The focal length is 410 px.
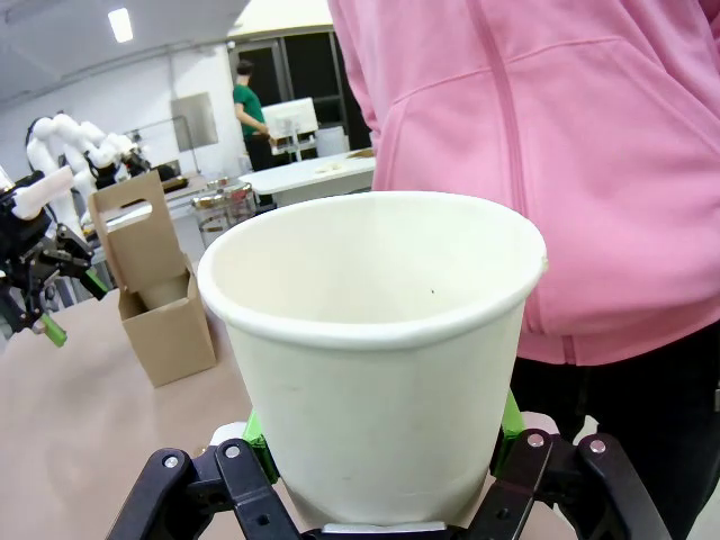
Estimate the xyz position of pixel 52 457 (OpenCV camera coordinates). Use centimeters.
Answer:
(-32.6, 18.9, 31.5)

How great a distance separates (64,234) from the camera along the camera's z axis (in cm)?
40.6

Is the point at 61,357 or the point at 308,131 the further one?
the point at 308,131

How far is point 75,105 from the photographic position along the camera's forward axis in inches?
182.12

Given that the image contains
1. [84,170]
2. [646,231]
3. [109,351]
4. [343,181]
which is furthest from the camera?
[84,170]

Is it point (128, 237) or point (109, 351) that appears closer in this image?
point (128, 237)

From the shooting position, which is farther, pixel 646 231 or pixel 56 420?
pixel 56 420

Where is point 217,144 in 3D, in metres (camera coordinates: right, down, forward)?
(-2.156, -2.027, 5.714)

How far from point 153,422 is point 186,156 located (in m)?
6.073

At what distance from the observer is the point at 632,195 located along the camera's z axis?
0.193 m

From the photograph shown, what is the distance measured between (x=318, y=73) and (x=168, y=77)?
2337mm

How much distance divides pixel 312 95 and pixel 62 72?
12.836 ft

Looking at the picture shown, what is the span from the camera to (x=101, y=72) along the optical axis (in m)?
4.636

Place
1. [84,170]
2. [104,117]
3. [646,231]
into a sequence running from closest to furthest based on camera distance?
[646,231] < [84,170] < [104,117]

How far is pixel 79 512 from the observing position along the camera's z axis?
252mm

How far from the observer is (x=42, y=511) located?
24.7 cm

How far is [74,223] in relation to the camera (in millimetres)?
1749

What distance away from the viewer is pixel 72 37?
3.416 m

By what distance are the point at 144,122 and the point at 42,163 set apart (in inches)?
172.39

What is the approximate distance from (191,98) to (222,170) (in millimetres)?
1225

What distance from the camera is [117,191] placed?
40.8 cm

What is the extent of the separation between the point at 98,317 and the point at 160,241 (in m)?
0.304

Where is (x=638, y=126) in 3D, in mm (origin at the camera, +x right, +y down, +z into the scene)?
(156, -86, 182)
